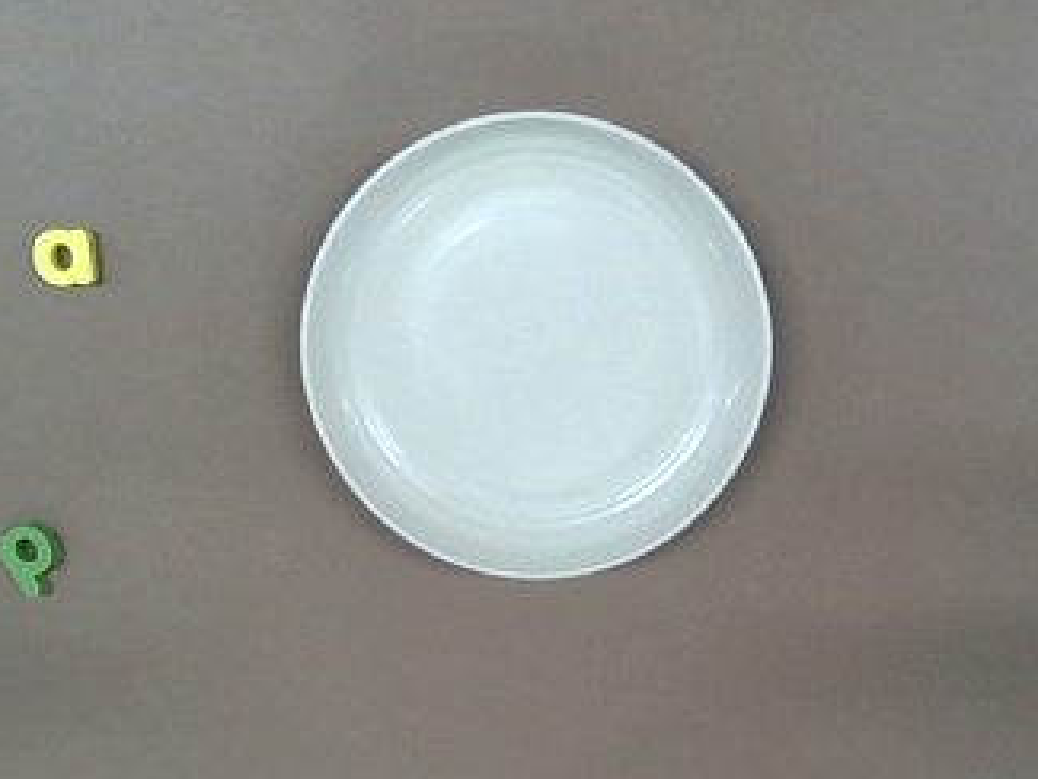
What's the beige plate's width? A rough figure will do. roughly 20 centimeters
